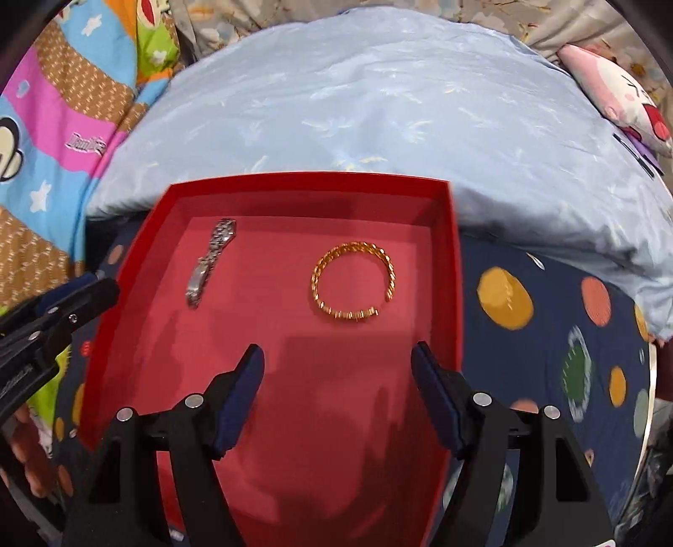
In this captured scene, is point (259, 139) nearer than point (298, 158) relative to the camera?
No

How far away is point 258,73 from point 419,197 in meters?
0.392

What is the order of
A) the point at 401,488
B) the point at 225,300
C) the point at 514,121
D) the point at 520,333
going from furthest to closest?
the point at 514,121 > the point at 225,300 > the point at 520,333 > the point at 401,488

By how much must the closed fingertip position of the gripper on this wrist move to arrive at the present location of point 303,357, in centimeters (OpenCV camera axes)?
(-2.3, 1.1, 3.3)

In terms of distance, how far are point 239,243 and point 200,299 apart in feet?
0.187

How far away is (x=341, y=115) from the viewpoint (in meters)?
0.222

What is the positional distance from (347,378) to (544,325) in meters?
0.150

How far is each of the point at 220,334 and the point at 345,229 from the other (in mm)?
123

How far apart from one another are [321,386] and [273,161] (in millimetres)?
179

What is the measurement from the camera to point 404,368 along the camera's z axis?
5.94 inches

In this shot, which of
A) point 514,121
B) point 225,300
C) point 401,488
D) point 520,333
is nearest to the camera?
point 401,488

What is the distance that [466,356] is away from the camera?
148 mm

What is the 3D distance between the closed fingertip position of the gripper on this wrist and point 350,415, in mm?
45

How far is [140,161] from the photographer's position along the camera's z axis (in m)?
0.250

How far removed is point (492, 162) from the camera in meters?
0.177

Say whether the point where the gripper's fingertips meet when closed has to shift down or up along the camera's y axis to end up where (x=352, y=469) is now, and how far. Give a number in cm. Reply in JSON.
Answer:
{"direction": "down", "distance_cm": 7.4}

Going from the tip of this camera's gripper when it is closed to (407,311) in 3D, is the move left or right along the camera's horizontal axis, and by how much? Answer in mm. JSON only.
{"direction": "right", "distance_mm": 45}

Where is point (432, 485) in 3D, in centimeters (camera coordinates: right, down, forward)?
(4.5, 9.6, 9.0)

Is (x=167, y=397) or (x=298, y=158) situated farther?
(x=298, y=158)

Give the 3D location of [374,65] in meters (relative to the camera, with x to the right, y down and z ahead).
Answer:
(0.056, -0.331, 0.291)

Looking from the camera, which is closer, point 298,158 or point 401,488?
point 401,488

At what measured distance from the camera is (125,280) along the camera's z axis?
0.161 meters

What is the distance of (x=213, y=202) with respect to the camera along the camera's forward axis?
0.206 meters

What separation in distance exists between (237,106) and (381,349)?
335 mm

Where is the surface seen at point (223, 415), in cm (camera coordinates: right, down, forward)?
(-3.6, 4.2, 6.9)

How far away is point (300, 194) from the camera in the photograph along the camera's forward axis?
18.7 centimetres

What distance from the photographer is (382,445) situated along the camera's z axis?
0.431ft
